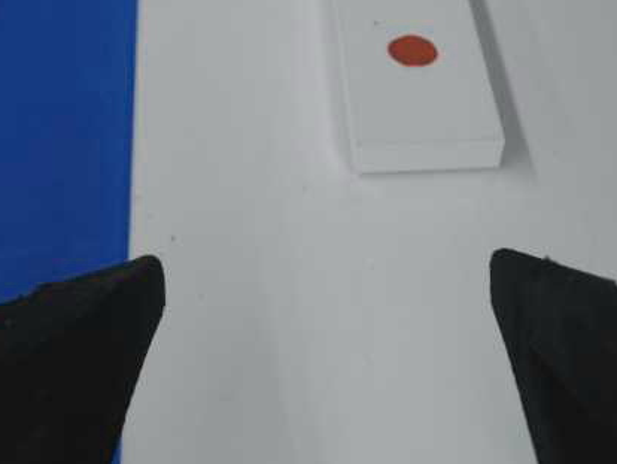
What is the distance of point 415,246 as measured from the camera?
1.133 feet

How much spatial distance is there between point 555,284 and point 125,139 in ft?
0.925

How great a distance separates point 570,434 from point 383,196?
9.21 inches

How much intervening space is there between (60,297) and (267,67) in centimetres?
28.6

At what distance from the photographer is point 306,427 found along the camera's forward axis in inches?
11.82

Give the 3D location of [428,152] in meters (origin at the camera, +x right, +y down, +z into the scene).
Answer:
(0.044, -0.029, 0.356)

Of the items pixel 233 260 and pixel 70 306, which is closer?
pixel 70 306

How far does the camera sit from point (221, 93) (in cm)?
39.1

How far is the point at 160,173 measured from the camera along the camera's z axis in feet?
1.193

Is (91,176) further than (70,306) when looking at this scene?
Yes

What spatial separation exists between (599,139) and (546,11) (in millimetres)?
78

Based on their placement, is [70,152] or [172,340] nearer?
[172,340]

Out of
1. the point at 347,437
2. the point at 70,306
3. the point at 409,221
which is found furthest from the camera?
the point at 409,221

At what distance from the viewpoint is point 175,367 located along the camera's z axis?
1.025 ft

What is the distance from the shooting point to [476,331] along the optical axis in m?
0.323

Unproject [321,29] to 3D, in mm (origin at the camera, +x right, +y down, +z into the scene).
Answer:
(5, -87, 415)

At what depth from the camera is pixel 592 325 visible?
0.353ft

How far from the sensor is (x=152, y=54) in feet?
1.325

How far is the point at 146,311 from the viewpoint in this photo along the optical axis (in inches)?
5.88

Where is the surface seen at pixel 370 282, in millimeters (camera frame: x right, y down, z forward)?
(21, 18, 335)

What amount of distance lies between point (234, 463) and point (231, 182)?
11.2 centimetres

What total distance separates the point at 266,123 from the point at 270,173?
26 mm

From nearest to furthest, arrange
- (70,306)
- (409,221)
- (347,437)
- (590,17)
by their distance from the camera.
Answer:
1. (70,306)
2. (347,437)
3. (409,221)
4. (590,17)
